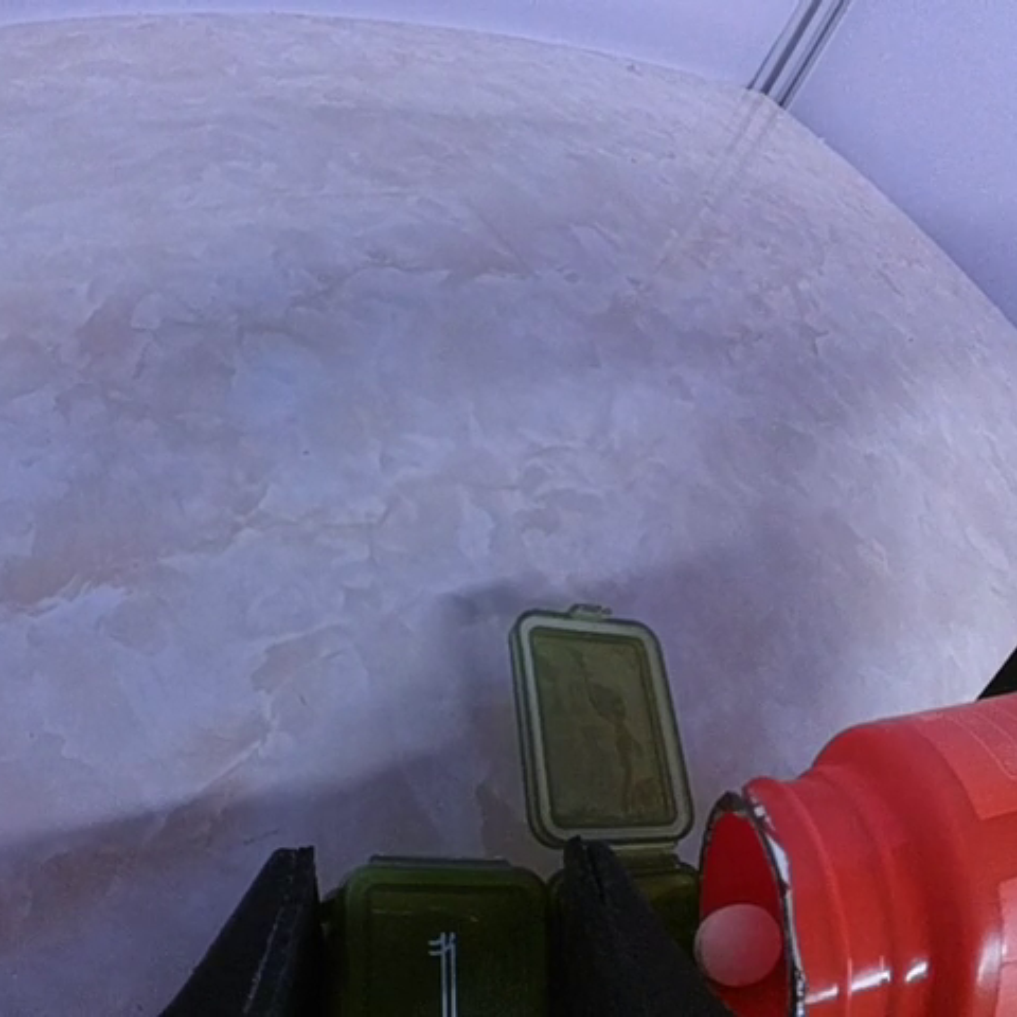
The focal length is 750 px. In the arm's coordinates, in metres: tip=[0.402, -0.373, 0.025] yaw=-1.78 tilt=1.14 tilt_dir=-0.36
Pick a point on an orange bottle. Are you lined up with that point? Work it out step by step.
Orange bottle: at (929, 867)
Where the gripper would land if lowered vertically: (439, 879)
Error right in the picture ≈ 0.034 m
Error up in the picture ≈ -0.012 m
Picture right, in the arm's axes = (cos(yaw), sin(yaw)) = (cos(-1.78), sin(-1.78)) = (-0.208, -0.978)
Picture up, in the arm's axes = (-sin(yaw), cos(yaw)) = (0.978, -0.208)
Move = error right × picture right + error up × picture up = 0.034 × (-0.208, -0.978) + (-0.012) × (0.978, -0.208) = (-0.019, -0.031) m
Goal = tip + move = (0.402, -0.373) + (-0.019, -0.031) = (0.383, -0.404) m
Distance to move = √((-0.019)² + (-0.031)²) = 0.036 m
Lined up (within 0.02 m)? 0.036 ≥ 0.02, so no
